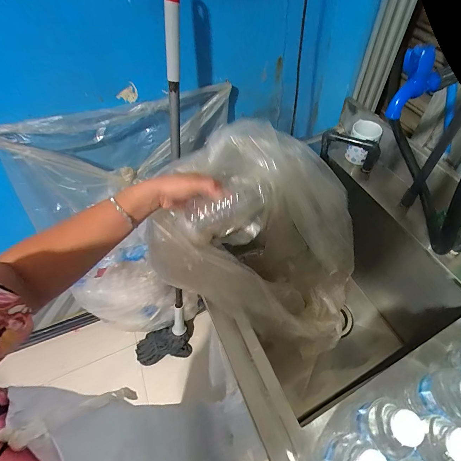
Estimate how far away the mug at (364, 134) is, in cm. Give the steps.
Endpoints: (371, 120), (356, 165)
Real size ≈ 13.6 cm
Size in the image = √((371 - 356)² + (165 - 120)²) = 47 px
Focal length ≈ 280 px
Distance from the camera = focal length × real size / size in the image = 280 × 13.6 / 47 = 81.0 cm
